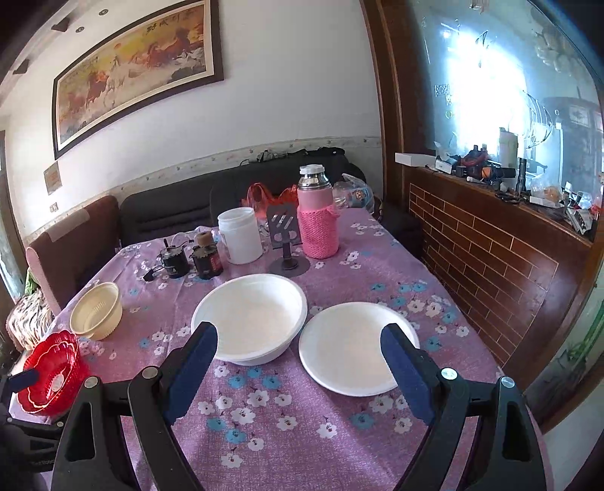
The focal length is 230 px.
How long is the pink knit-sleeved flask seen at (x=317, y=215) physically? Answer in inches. Approximately 7.4 inches.
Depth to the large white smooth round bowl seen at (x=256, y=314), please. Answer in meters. Depth: 0.334 meters.
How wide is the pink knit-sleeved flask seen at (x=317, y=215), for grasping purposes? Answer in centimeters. Somewhere near 7.3 centimeters.
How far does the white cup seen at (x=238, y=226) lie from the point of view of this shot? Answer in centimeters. Roughly 45.6 centimeters from the viewpoint.
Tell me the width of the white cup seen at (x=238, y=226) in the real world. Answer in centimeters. I'd put it at 7.7 centimeters.
